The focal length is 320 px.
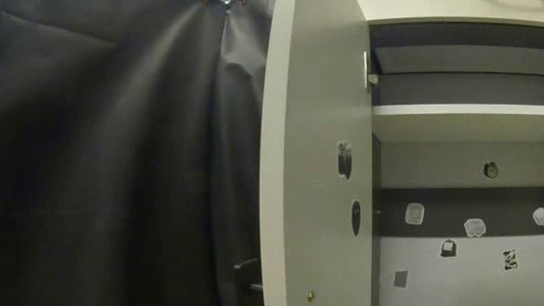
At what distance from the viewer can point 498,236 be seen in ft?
1.469

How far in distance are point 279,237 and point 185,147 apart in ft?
1.851

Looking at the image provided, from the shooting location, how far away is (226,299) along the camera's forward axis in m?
0.678

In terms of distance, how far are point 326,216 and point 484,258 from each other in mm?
476

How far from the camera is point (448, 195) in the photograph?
508 millimetres

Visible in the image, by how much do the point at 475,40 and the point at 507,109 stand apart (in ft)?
0.465

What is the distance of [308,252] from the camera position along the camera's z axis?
0.542ft

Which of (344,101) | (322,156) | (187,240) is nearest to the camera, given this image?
(322,156)

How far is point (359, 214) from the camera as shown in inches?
11.28

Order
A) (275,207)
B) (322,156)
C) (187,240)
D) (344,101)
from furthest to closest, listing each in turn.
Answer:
(187,240), (344,101), (322,156), (275,207)

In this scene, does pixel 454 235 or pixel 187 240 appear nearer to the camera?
pixel 454 235

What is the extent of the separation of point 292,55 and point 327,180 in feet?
0.311

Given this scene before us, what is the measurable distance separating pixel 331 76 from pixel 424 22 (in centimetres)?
23.7

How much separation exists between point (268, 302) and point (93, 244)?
0.437 meters

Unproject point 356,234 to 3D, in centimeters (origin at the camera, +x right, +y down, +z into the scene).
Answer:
(7.8, 8.7, 27.3)

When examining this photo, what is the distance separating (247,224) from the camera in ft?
2.272

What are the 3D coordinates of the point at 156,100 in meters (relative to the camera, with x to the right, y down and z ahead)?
(-0.245, -0.126, 0.610)

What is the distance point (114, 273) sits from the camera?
17.95 inches

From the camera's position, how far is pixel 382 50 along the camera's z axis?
462 millimetres

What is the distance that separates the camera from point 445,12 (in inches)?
12.60

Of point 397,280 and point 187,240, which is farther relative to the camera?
point 187,240

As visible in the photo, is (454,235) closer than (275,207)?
No

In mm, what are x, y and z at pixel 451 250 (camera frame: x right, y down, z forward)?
(335, 210, 488)
